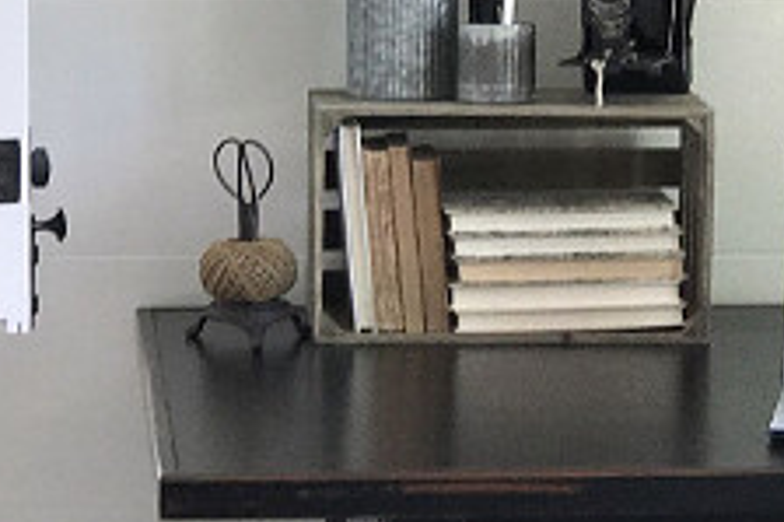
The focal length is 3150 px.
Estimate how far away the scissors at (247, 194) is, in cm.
328.7
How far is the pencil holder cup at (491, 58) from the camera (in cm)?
309.2
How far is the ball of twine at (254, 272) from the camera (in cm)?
307.0
